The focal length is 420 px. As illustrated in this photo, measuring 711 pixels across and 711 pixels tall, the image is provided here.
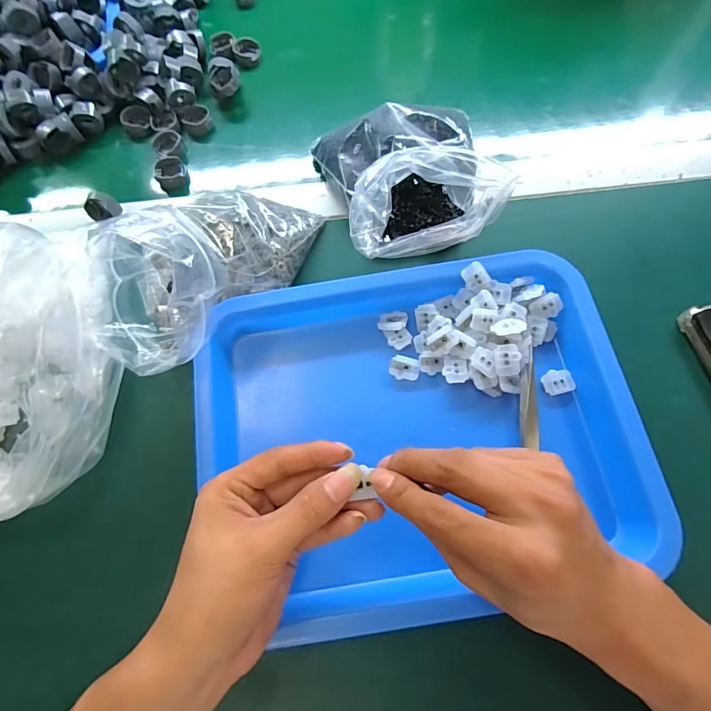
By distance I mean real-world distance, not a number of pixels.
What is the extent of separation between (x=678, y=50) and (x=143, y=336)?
3.330ft

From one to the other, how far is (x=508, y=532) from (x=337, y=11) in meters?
0.709

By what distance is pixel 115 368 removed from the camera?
0.316m

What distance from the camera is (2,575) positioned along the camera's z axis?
0.280 m

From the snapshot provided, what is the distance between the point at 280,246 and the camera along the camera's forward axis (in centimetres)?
32.5

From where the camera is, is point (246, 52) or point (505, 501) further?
point (246, 52)

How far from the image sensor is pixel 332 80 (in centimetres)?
66.2

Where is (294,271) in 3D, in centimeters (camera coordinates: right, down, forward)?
(-4.9, -6.7, 33.5)

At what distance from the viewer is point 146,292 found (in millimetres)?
329

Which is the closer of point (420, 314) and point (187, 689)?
point (187, 689)

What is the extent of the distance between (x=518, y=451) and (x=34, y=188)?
0.523 metres

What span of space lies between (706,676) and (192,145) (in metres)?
0.520

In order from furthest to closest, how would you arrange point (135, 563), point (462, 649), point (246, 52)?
point (246, 52)
point (135, 563)
point (462, 649)

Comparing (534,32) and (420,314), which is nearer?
(420,314)

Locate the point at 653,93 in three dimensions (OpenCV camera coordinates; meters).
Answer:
(0.569, -0.503, 0.829)

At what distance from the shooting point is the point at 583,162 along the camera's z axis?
38.0 cm

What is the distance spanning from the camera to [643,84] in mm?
834

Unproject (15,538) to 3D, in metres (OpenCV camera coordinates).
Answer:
(-0.236, 0.127, 0.286)

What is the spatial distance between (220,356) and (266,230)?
0.102m

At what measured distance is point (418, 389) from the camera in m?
0.313

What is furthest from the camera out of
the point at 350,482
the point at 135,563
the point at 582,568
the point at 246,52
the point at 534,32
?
the point at 534,32

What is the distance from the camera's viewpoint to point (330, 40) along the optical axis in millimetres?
624

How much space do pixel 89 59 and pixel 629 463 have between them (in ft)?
1.858
